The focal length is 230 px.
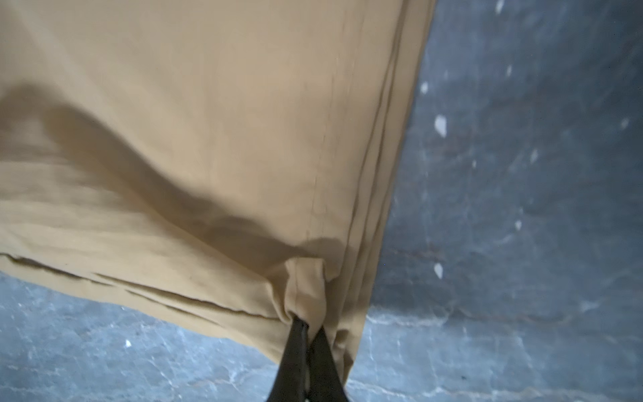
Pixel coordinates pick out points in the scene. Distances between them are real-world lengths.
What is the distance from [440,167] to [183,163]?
0.368ft

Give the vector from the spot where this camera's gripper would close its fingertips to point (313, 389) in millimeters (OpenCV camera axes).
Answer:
(2, -3, -33)

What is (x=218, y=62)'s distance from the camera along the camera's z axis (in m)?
0.095

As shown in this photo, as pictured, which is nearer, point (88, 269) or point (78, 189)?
point (78, 189)

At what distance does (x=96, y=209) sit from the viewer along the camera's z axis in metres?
0.113

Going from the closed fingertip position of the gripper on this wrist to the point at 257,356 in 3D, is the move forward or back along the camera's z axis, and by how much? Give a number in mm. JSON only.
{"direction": "forward", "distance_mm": 39}

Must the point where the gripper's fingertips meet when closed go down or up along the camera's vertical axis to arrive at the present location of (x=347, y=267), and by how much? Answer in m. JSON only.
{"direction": "up", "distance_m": 0.022}

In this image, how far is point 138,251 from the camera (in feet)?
0.383

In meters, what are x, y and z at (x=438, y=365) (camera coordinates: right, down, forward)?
(0.061, 0.073, 0.107)

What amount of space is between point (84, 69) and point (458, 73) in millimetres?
165

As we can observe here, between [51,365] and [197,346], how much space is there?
0.169m

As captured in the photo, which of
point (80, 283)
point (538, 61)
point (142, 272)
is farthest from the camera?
point (80, 283)

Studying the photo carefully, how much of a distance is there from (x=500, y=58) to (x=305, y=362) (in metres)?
0.115

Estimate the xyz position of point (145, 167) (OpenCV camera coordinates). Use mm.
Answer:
(-80, -15, 109)

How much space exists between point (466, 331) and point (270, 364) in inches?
4.14

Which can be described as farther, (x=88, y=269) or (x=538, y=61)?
(x=88, y=269)

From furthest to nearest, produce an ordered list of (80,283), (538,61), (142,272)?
1. (80,283)
2. (142,272)
3. (538,61)

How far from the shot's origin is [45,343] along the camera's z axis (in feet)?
0.627

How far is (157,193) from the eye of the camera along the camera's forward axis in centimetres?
11.1

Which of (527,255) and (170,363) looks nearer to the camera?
(527,255)

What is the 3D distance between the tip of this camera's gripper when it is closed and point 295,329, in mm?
13

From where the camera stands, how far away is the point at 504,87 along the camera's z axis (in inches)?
3.12

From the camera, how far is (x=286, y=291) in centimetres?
10.5

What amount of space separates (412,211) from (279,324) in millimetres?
82

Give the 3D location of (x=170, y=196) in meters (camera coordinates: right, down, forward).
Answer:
(-0.068, -0.002, 0.110)

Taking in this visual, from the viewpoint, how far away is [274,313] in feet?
0.371

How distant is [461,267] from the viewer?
95 mm
